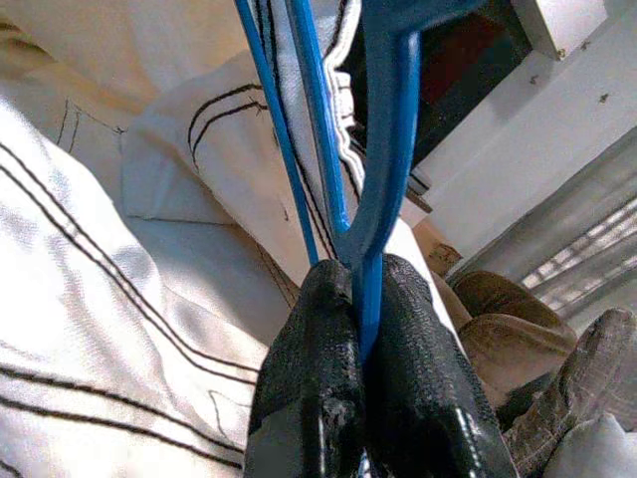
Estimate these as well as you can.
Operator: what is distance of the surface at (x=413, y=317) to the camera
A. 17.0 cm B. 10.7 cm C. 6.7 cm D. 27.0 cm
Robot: C
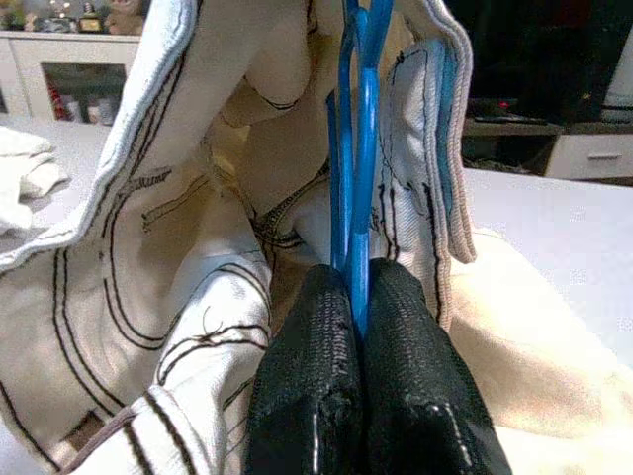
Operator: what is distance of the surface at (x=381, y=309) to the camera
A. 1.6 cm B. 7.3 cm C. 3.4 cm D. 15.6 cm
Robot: B
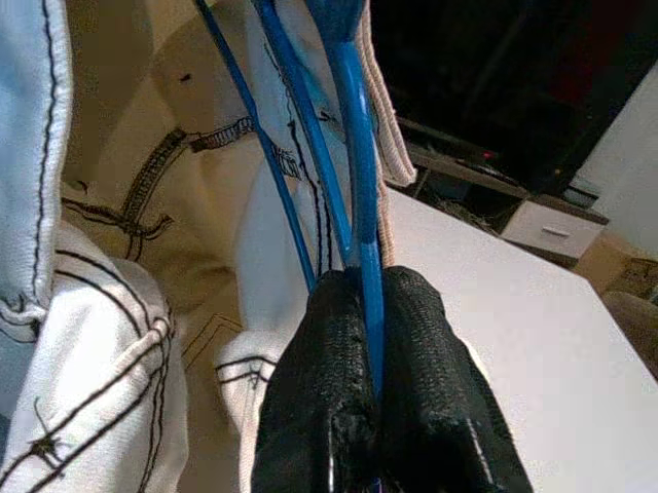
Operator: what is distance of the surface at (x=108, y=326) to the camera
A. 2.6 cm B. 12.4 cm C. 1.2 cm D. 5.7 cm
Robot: B
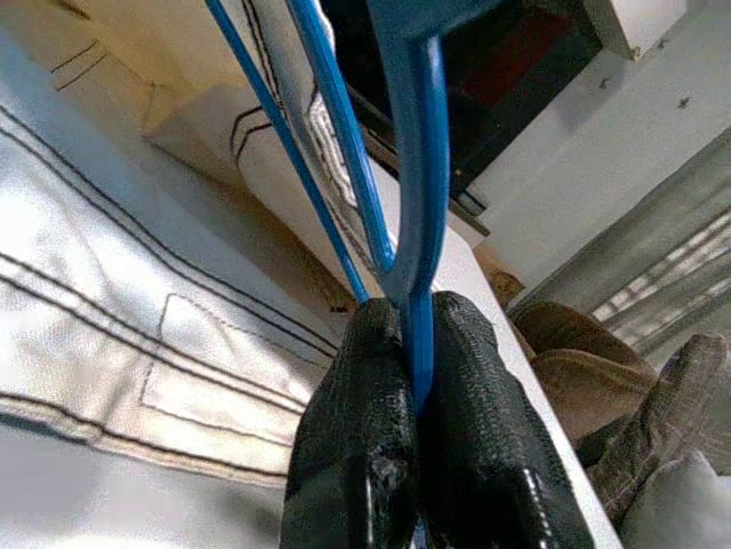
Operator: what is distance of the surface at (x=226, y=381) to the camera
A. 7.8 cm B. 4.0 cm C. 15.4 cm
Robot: C
